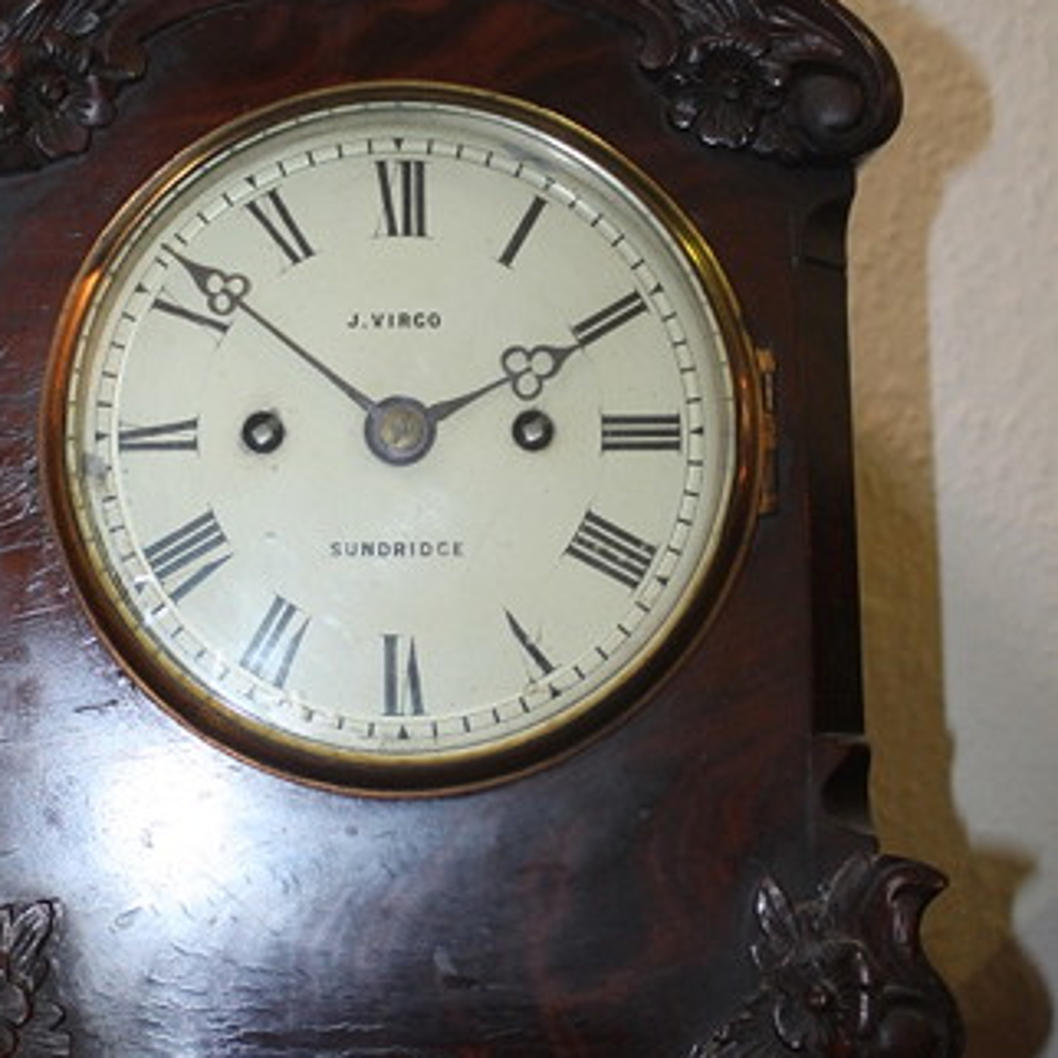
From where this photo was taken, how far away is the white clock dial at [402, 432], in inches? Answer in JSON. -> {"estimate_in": 36.4}
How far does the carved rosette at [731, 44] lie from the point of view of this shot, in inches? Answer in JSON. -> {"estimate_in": 36.8}
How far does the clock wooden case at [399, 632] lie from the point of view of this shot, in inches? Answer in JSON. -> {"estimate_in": 36.1}
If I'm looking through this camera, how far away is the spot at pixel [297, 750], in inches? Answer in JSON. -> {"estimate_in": 35.8}
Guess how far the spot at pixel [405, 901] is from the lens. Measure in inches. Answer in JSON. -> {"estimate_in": 35.6}
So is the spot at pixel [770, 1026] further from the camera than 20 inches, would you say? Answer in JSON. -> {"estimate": true}
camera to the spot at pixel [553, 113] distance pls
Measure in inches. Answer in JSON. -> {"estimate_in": 37.0}
